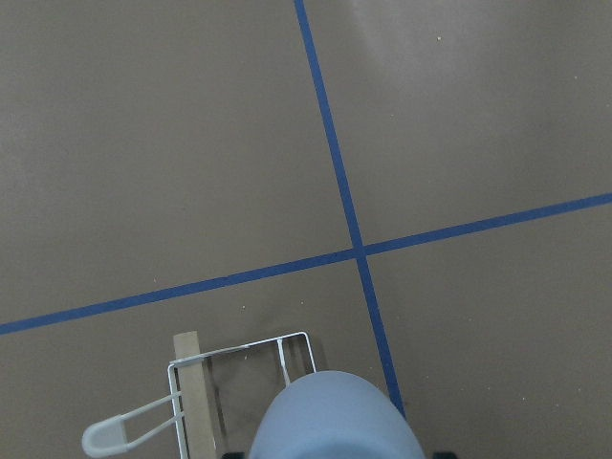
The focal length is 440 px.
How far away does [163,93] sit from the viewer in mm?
485

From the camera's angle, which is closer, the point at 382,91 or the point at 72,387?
the point at 72,387

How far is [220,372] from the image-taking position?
416 mm

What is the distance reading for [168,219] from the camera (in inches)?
17.86

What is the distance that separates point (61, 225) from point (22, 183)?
0.068m

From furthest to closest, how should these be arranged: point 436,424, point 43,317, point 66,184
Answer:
point 66,184, point 43,317, point 436,424

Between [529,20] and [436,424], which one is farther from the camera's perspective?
[529,20]

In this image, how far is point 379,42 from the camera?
0.486m

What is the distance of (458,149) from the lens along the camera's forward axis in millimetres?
454

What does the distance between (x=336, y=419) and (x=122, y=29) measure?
511mm

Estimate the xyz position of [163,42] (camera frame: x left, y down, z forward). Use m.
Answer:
(0.161, -0.213, 0.499)

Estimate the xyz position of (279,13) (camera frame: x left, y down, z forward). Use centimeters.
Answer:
(3.0, -24.6, 50.1)

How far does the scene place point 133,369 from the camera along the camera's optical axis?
42.2 cm

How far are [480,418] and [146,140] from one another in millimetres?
428

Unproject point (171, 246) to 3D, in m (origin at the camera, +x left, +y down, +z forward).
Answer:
(0.135, 0.015, 0.447)

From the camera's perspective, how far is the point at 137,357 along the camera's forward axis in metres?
0.425

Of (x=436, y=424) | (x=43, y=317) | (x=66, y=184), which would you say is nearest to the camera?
(x=436, y=424)

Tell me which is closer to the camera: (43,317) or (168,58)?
(43,317)

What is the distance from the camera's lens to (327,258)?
17.20 inches

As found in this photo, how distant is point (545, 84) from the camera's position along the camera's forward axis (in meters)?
0.465

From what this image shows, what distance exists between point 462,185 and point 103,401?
405 mm

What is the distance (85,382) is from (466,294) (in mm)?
372

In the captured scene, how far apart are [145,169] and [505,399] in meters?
0.416
